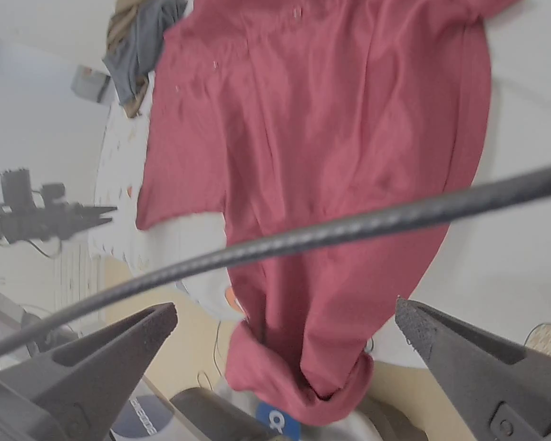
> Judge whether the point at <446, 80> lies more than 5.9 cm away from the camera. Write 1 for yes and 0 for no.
1
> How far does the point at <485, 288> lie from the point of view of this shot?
It's roughly 12.0 cm from the lens.
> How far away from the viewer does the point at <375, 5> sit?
Approximately 15.1 cm.
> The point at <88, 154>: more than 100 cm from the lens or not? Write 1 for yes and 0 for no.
1
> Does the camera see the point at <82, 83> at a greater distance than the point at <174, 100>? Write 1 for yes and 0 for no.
1
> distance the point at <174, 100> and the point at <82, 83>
Somewhere around 452.2 cm.
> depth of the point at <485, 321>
11.9 cm from the camera.
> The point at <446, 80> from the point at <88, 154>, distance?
roughly 376.2 cm
